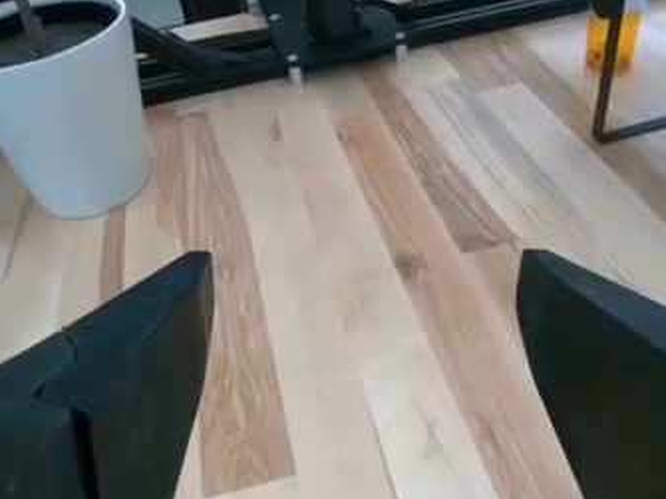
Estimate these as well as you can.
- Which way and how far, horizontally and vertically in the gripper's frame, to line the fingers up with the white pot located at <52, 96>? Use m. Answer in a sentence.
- The alignment correction needed for the white pot located at <52, 96> in the gripper's frame is 0.183 m to the left and 0.052 m down.
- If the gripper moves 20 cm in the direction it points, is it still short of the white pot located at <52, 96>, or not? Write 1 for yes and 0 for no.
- 1
